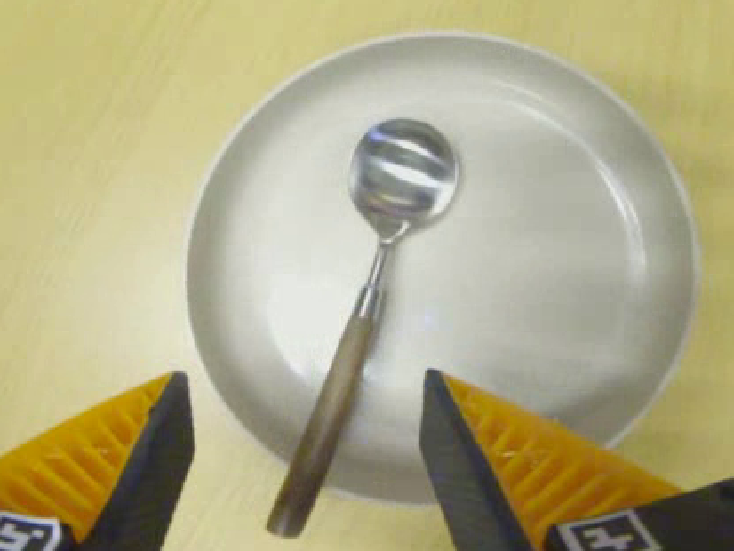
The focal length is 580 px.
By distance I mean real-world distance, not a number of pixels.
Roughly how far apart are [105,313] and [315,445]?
4.70 inches

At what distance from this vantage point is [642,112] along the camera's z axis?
0.811ft

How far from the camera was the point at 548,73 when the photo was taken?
0.748 ft

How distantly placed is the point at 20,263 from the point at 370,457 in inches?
7.61

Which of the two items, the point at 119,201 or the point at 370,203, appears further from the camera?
the point at 119,201

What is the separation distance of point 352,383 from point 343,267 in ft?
0.187

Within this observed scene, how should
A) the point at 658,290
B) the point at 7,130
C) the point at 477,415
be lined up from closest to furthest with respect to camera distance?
the point at 477,415 < the point at 658,290 < the point at 7,130

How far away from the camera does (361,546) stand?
22.7cm

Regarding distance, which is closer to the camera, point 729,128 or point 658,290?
point 658,290

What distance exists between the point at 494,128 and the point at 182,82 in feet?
0.504

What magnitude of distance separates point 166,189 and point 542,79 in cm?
17.9

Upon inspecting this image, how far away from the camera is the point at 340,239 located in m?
0.241

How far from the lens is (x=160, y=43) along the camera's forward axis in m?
0.266

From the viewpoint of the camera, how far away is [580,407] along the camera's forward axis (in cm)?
22.1

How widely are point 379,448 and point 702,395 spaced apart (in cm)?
14.5

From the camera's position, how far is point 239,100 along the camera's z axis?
25.9 cm

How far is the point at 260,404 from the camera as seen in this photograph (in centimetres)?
22.0

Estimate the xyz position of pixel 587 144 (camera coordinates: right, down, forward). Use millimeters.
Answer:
(98, -62, 238)

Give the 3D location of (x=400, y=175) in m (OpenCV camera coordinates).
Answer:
(0.014, -0.046, 0.232)

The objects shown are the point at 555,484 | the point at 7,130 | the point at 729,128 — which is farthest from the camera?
the point at 7,130

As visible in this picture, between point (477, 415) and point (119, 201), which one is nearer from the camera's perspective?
point (477, 415)

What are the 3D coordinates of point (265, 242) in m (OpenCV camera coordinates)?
(-0.042, -0.015, 0.239)

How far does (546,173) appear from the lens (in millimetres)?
239
